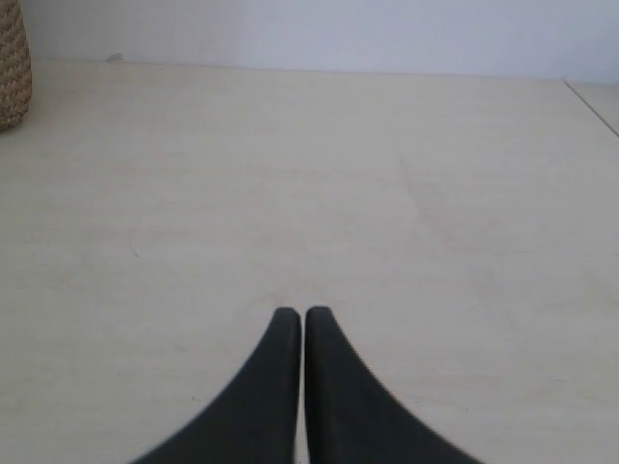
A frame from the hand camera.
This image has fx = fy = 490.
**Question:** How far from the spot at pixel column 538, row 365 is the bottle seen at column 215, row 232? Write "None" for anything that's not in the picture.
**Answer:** None

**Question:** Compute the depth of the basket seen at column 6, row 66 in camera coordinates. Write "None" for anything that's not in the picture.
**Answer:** 46.2 cm

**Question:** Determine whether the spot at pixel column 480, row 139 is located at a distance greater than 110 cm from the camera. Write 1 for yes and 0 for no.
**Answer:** 0

